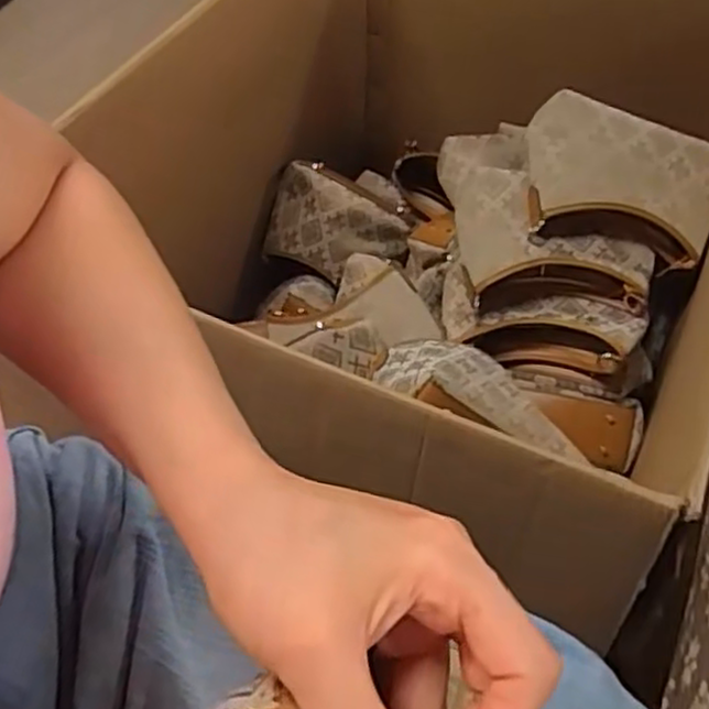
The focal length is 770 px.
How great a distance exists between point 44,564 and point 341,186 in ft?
2.458

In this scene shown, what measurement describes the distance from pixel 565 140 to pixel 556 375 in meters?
0.247

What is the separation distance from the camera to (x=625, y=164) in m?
0.774

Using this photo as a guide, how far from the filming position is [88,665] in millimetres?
377

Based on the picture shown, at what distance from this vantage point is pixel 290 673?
0.235 m

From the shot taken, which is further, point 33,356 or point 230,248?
point 230,248

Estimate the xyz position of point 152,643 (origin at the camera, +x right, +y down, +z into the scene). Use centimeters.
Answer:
(-9.0, 12.7, 37.8)

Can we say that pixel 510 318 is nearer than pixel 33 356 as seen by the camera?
No

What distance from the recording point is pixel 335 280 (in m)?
1.068

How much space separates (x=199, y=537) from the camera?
0.265 meters

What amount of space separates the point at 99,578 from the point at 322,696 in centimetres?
19.8

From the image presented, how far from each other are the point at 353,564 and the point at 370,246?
847mm

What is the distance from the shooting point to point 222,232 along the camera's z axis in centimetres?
115.9

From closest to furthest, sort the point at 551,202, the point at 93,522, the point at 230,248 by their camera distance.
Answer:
the point at 93,522, the point at 551,202, the point at 230,248

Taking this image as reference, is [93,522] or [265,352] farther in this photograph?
[265,352]

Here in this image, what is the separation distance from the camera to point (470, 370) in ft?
2.159

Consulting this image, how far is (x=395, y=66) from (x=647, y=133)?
52.9 cm

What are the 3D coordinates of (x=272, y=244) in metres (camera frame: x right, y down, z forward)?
(-0.117, -0.161, 1.105)

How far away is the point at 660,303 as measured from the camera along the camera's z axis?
904 mm

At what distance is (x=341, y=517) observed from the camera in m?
0.252

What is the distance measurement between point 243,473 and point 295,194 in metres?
0.842

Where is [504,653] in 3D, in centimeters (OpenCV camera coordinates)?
(4.3, 8.3, 23.1)

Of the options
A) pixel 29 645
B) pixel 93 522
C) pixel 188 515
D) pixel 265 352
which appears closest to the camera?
pixel 188 515
